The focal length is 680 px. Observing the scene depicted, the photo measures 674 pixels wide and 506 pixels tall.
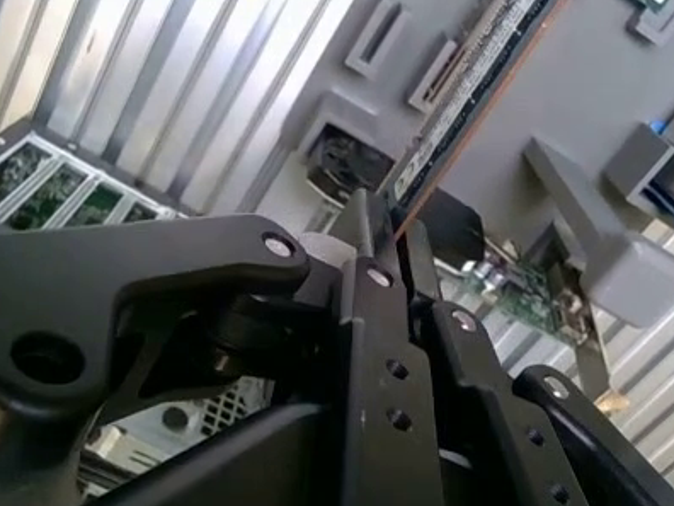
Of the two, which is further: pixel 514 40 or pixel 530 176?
pixel 530 176

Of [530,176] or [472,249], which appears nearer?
[472,249]

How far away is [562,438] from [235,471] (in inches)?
2.29

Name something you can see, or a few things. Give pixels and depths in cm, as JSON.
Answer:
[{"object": "ram", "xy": [492, 77], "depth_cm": 13.1}]

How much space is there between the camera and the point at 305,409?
0.087 metres

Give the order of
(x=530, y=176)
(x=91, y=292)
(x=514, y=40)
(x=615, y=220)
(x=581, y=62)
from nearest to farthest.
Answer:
(x=91, y=292) → (x=514, y=40) → (x=615, y=220) → (x=581, y=62) → (x=530, y=176)

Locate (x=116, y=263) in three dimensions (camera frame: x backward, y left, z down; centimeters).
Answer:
(-8.5, 2.8, 0.1)

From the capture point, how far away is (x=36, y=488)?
0.066 metres

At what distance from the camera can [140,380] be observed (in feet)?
0.314

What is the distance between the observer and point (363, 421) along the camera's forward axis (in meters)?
0.079

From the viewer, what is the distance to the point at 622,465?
10.0cm

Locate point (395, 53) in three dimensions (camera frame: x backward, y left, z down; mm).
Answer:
(-335, -29, -99)

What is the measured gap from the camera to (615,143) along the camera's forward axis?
35.5 cm

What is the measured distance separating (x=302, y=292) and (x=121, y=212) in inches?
10.18

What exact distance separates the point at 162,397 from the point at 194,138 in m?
0.284

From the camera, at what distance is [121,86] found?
354 millimetres

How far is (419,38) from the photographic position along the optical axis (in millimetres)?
331

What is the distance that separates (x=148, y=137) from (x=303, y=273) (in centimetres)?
28.3
